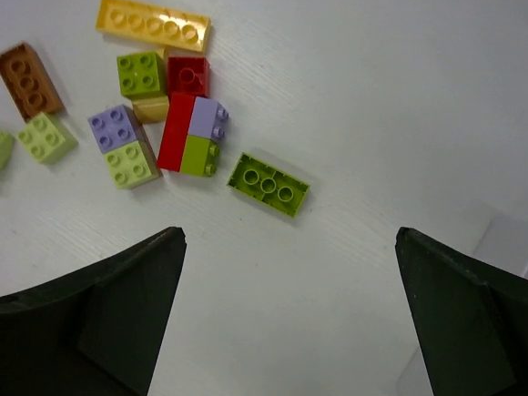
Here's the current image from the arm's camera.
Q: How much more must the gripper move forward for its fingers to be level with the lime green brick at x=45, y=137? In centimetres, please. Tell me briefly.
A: 13.9 cm in the pointing direction.
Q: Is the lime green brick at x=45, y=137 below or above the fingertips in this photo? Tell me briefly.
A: The lime green brick at x=45, y=137 appears above the fingertips in the photo.
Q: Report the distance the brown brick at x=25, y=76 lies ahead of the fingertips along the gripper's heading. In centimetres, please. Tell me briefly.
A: Close to 18.4 cm.
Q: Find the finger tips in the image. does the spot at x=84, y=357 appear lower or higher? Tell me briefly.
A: In the image, the spot at x=84, y=357 appears lower than the finger tips.
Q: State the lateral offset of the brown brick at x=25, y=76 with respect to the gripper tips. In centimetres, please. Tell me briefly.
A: Best guess: 22.6 cm left.
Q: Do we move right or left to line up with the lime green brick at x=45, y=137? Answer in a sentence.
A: For the lime green brick at x=45, y=137, it's left.
